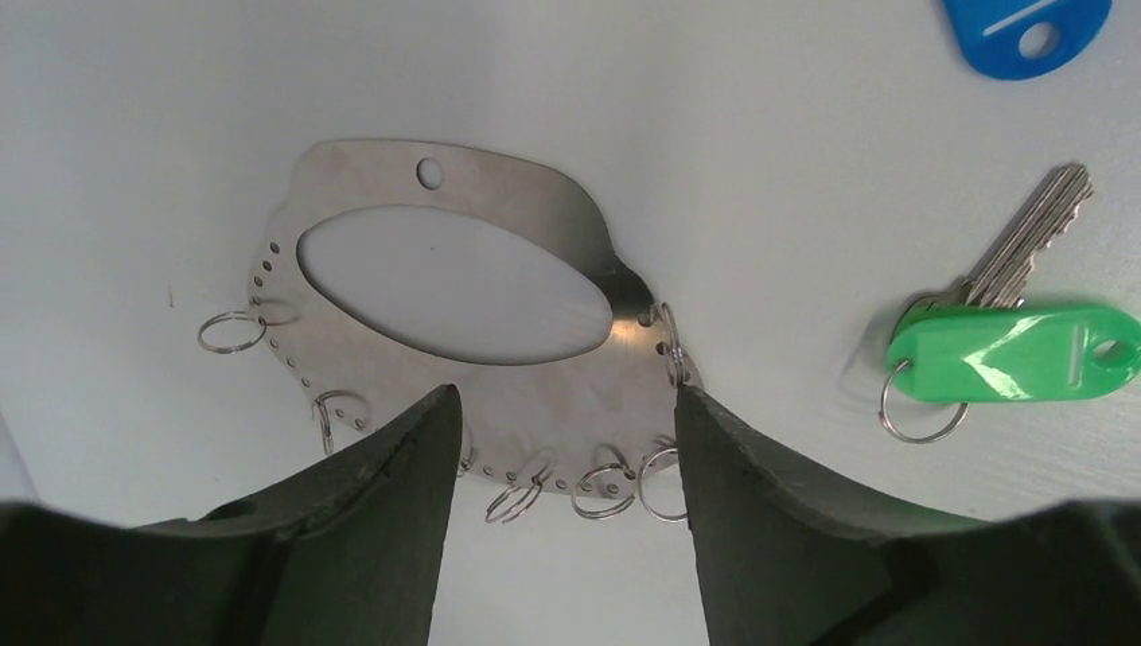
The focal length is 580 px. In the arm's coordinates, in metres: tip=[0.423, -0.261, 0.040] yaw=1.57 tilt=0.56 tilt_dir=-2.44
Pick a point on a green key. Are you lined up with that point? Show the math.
Green key: at (1051, 353)
Going straight down, the gripper lands at: (603, 346)
Offset right in the picture ≈ 0.104 m
Offset up in the picture ≈ 0.022 m
Picture right, in the arm's axes = (cos(yaw), sin(yaw)) = (cos(1.57), sin(1.57)) = (0.001, 1.000)
Picture up, in the arm's axes = (-sin(yaw), cos(yaw)) = (-1.000, 0.001)
Move = offset right * picture right + offset up * picture up = 0.104 * (0.001, 1.000) + 0.022 * (-1.000, 0.001) = (-0.022, 0.104) m
Target = tip + move = (0.423, -0.261) + (-0.022, 0.104) = (0.401, -0.157) m
Length of the move = sqrt((-0.022)^2 + 0.104^2) = 0.106 m
Lined up (within 0.02 m)? 0.106 >= 0.02, so no
